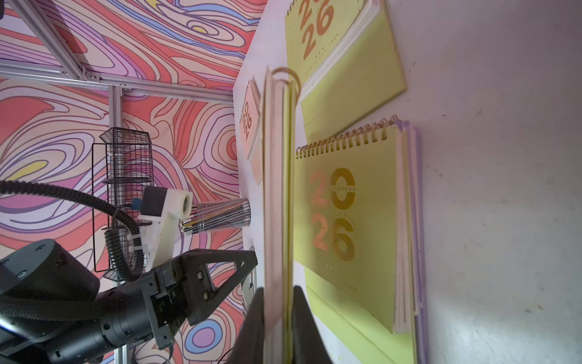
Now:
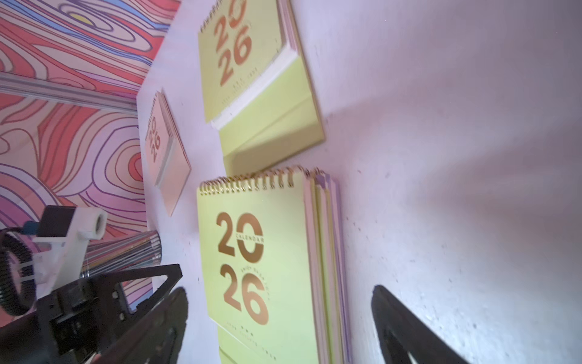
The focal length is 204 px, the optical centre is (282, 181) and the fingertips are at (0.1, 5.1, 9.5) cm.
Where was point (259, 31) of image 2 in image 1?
out of view
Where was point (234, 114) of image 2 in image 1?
[316, 83]
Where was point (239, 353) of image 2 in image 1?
[323, 288]
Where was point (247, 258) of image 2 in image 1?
[338, 206]
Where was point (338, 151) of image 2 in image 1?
[420, 99]
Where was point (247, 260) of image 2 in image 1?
[338, 207]
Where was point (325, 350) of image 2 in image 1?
[403, 279]
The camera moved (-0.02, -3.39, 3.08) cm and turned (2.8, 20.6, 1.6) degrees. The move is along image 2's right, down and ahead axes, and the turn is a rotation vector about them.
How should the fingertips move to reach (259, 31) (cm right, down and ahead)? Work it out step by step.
In image 1: out of view, so can't triangulate
Depth ≈ 20.4 cm
Right of the camera ≈ -2.2 cm
Down from the camera ≈ -14.0 cm
Offset = (right, down, depth) - fingertips = (-2.2, -14.0, 20.4) - (0.1, 5.1, 9.5) = (-2.3, -19.1, 10.9) cm
Is that point where the fingertips would close? no
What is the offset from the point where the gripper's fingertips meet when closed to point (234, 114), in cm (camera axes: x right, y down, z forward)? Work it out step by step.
In image 1: (316, 83)
Lens distortion: small, but non-square pixels can throw off triangulation
Depth ≈ 25.7 cm
Right of the camera ≈ -5.9 cm
Down from the camera ≈ -7.9 cm
Offset = (right, down, depth) - fingertips = (-5.9, -7.9, 25.7) - (0.1, 5.1, 9.5) = (-6.0, -13.0, 16.2) cm
Is that point where the fingertips would close? no
